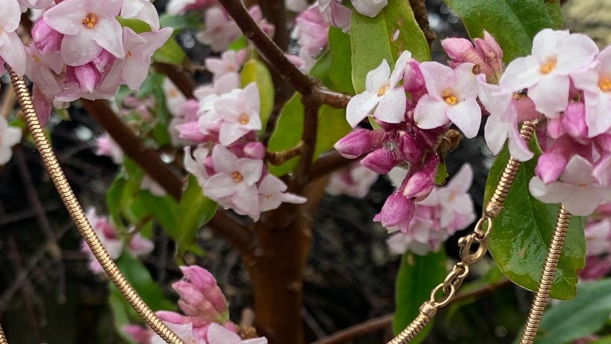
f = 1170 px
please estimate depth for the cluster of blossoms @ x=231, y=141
28.1 centimetres
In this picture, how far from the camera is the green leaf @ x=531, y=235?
24.1 centimetres
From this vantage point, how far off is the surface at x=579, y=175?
21.0 centimetres
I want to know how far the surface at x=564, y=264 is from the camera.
23.8 centimetres
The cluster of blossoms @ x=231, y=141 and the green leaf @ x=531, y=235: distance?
7.9 centimetres
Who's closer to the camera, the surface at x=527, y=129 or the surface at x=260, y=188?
the surface at x=527, y=129
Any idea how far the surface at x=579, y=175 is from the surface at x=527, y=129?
1.3 centimetres
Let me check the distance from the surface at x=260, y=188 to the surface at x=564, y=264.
8.4 centimetres
